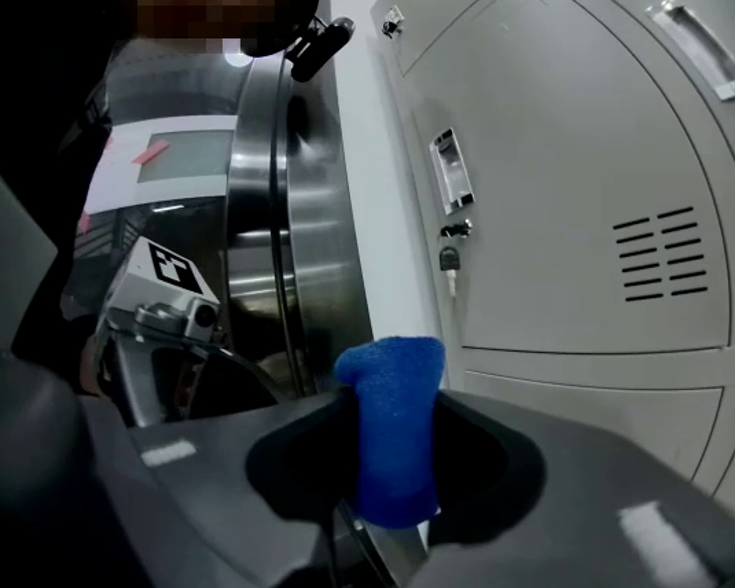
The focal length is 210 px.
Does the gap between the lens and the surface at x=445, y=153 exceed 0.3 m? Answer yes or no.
No.

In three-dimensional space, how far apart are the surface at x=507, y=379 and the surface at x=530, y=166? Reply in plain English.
Straight line: 0.211 m.

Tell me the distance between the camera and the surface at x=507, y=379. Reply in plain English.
About 0.180 m.

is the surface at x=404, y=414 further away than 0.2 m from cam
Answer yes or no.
No.

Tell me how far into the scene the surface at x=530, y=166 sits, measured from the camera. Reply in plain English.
It's 0.132 m away.

